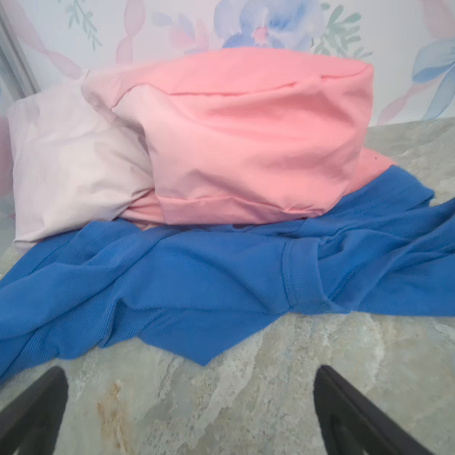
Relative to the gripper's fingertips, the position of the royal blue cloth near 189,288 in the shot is higher.
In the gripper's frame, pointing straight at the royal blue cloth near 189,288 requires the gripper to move down.
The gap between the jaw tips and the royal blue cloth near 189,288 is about 11.2 cm.
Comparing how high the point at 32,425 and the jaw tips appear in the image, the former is lower.
